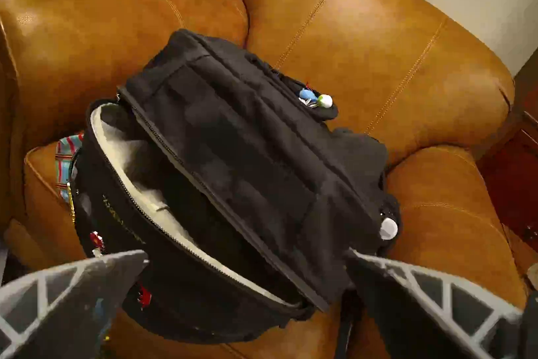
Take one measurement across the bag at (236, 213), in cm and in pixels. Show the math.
Real size ≈ 24.7 cm
Edge pixels: (112, 100), (334, 301)
Size in the image = √((334 - 112)² + (301 - 100)²) = 299 px
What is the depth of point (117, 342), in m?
0.571
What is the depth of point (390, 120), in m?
0.765
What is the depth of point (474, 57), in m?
0.735
